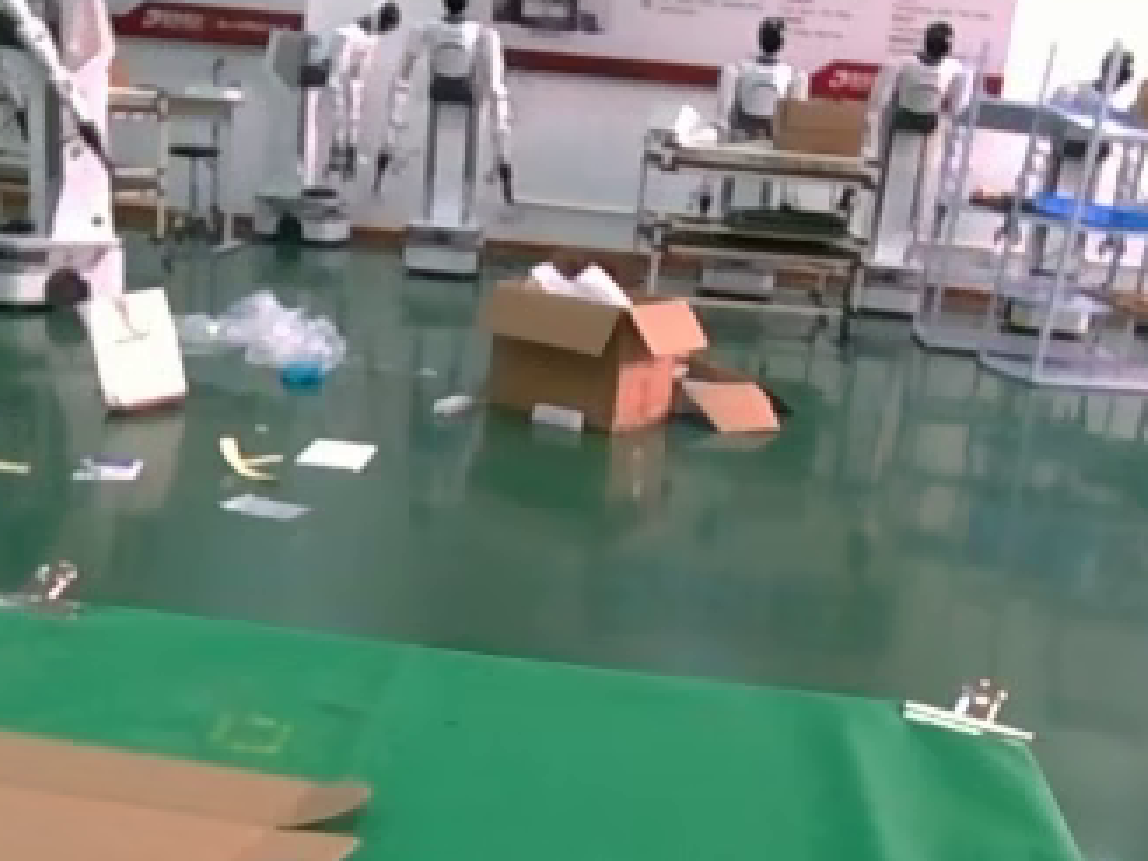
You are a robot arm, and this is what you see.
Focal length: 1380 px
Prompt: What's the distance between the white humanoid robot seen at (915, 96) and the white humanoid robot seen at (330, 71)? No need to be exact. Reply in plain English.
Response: Estimated: 2781 millimetres.

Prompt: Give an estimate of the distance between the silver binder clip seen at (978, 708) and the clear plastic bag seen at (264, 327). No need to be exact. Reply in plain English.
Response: Straight line: 4600 millimetres.

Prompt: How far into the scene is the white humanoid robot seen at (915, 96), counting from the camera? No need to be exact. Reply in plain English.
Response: Maybe 6372 millimetres.

